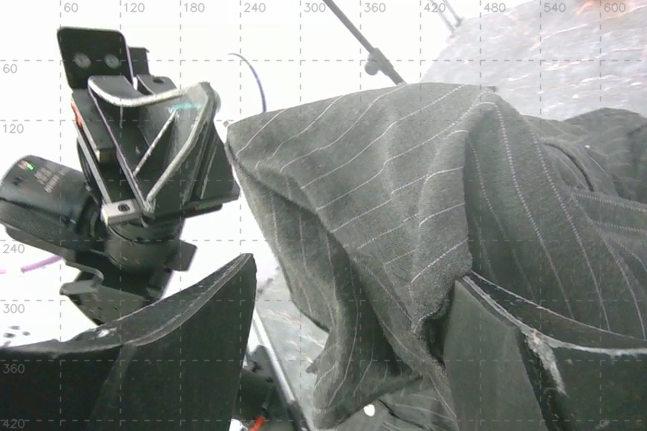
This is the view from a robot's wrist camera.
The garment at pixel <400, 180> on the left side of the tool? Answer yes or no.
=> No
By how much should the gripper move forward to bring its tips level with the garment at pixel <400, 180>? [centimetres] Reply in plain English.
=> The remaining forward travel before the fingers are even with the garment at pixel <400, 180> is 1.3 cm.
